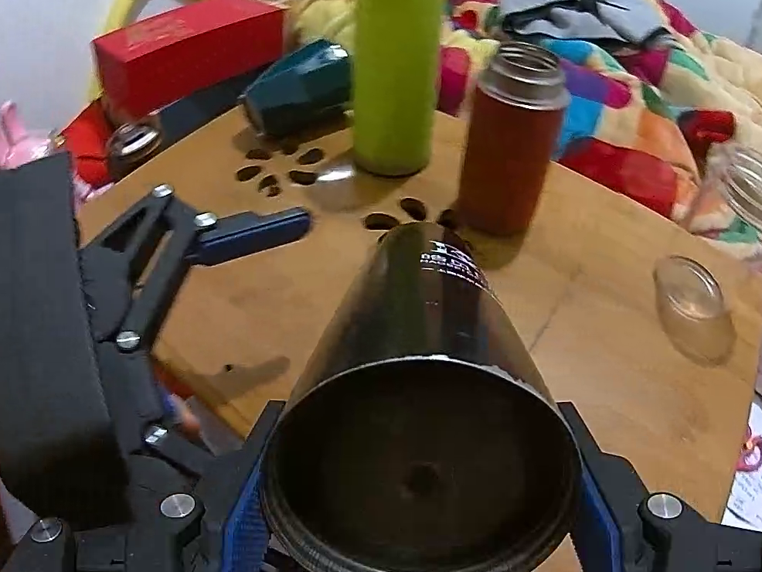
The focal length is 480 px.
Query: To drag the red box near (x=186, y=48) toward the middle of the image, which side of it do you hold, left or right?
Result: right
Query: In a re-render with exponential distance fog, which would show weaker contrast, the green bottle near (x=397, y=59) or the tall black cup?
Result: the green bottle
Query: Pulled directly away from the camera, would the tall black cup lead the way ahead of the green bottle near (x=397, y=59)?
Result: no
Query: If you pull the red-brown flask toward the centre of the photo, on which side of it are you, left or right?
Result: left
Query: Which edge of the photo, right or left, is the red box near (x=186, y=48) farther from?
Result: right
